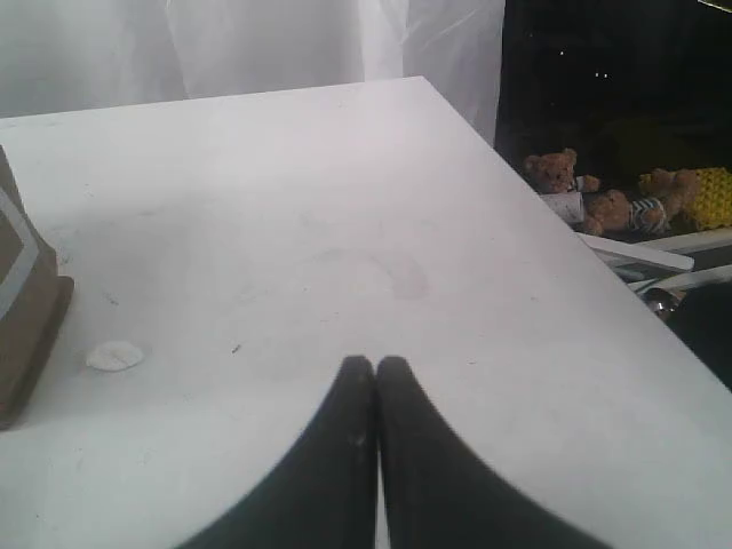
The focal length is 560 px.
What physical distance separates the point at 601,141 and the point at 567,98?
183 mm

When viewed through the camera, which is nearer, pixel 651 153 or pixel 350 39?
pixel 350 39

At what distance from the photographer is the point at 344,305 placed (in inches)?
14.98

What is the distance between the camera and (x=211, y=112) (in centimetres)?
66.6

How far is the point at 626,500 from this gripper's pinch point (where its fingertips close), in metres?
0.21

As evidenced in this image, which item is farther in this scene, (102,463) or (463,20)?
(463,20)

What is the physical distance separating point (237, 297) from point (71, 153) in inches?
12.49

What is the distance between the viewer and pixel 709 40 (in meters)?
1.99

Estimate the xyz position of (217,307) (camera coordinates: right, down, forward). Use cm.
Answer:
(-10.0, 3.9, 38.6)

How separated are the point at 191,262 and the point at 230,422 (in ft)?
0.51

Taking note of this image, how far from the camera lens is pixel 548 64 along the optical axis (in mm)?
1904

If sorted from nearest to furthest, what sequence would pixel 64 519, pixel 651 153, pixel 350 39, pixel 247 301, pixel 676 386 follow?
pixel 64 519 → pixel 676 386 → pixel 247 301 → pixel 350 39 → pixel 651 153

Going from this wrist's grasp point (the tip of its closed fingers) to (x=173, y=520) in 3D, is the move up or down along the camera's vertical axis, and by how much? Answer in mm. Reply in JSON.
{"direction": "down", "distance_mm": 93}

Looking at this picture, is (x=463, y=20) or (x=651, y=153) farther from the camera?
(x=651, y=153)

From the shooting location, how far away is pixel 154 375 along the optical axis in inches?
13.29

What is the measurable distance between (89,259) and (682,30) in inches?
84.27

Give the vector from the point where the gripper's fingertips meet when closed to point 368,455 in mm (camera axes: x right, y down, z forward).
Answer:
(-1, -2, -34)

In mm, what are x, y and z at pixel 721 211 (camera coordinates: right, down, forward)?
(1031, -113, 1647)

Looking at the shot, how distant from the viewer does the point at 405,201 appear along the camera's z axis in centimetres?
48.8

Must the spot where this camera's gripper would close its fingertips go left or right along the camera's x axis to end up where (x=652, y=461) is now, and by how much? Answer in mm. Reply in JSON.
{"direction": "right", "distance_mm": 140}

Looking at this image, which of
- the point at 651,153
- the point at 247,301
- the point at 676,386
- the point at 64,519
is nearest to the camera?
the point at 64,519

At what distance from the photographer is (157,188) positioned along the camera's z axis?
1.713ft

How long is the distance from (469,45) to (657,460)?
2.166ft

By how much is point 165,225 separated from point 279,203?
96 millimetres

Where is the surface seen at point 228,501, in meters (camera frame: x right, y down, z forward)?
(-0.066, 0.121, 0.273)

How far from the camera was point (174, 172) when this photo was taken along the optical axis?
546mm

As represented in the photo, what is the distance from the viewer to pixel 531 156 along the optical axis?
1.66 metres
